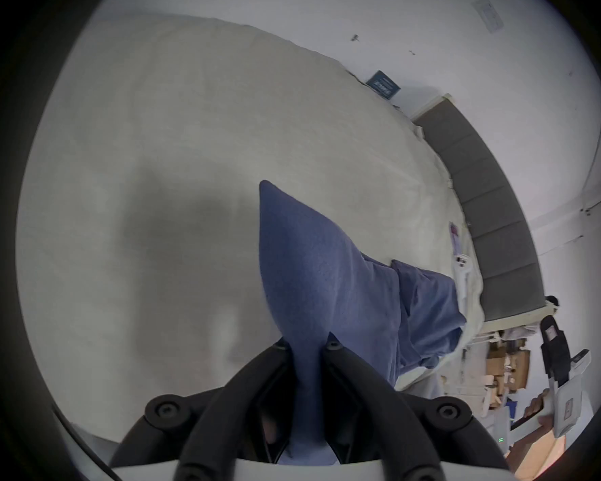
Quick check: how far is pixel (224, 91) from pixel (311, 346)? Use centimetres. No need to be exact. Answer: 34 cm
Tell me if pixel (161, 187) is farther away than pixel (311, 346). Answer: yes
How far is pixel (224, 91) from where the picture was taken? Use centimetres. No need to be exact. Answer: 23 cm
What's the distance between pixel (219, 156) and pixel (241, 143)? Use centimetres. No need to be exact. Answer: 4 cm
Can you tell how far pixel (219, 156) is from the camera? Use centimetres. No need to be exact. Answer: 19 cm
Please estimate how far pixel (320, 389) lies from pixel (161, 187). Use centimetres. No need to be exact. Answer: 20 cm
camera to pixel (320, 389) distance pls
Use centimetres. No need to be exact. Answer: 8 cm
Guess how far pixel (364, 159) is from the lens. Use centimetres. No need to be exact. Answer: 35 cm
